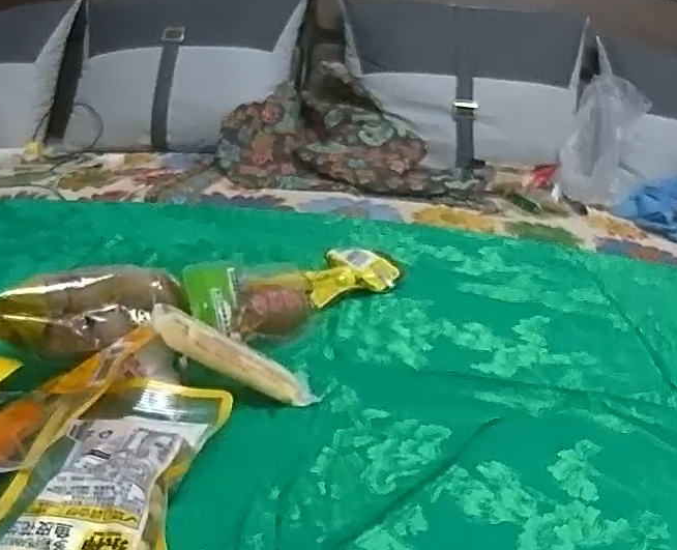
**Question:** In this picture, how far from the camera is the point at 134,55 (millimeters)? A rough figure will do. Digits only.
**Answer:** 1422

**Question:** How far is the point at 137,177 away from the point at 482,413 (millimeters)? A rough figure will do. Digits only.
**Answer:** 999

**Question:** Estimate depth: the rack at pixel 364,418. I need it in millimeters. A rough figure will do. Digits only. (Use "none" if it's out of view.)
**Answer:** none

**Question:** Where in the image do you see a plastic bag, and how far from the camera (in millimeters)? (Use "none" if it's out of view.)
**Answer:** 604,132, 1319 millimetres

